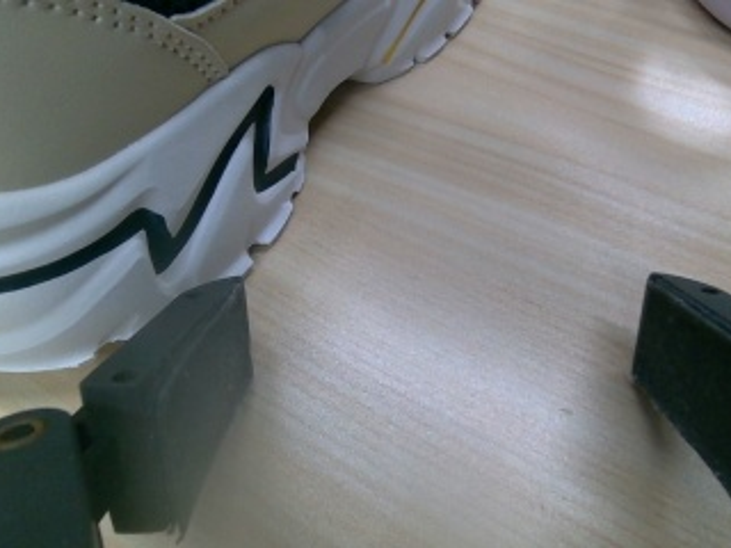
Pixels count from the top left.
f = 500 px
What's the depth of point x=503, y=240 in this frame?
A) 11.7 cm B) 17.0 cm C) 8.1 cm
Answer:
A
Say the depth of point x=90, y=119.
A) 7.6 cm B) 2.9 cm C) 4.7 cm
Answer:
A
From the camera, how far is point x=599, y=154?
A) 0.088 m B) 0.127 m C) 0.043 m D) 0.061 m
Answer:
B
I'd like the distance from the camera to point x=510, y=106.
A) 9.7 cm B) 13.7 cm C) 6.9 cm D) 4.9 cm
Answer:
B
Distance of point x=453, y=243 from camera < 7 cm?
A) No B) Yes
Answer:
A
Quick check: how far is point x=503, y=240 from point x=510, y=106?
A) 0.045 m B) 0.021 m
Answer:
A
